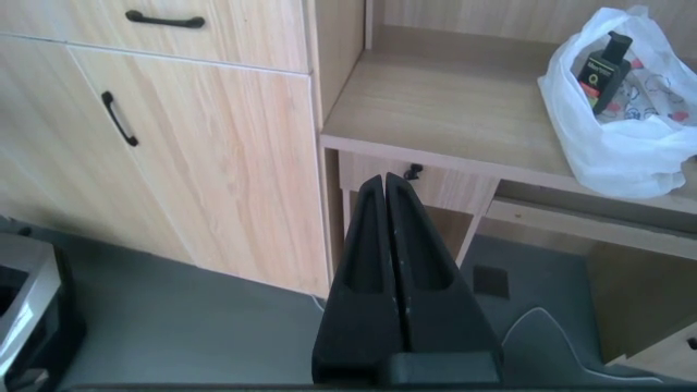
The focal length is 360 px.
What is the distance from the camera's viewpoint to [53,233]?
109.0 centimetres

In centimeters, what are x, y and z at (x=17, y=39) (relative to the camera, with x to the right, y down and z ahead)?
(-50.0, -25.3, 53.9)

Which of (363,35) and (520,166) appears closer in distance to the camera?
(520,166)

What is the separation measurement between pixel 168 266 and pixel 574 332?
1.11 m

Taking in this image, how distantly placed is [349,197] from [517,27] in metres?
0.47

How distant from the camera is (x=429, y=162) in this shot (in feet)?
1.72

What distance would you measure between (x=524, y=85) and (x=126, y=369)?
105.2cm

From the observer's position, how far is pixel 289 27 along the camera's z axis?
42.9cm

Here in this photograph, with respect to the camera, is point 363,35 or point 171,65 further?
point 363,35

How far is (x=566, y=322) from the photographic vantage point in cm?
93.8

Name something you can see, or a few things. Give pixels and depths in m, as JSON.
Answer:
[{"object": "cabinet door", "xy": [196, 163], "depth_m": 0.648}]

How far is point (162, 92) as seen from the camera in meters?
0.55

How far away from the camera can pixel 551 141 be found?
53.3cm

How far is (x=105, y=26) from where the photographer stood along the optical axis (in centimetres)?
48.6

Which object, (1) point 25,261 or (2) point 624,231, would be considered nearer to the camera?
(2) point 624,231

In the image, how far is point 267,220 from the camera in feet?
2.38

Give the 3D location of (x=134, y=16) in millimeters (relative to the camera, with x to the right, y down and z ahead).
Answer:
(-274, -243, 453)

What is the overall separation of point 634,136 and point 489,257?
68.7cm
